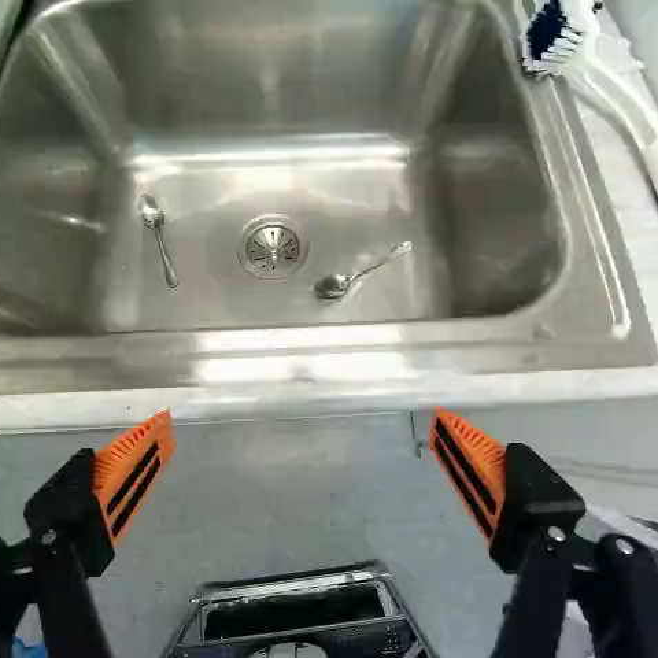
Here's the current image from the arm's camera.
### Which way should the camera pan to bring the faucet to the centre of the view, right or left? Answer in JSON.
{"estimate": "left"}

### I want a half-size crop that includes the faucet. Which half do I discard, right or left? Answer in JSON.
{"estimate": "right"}

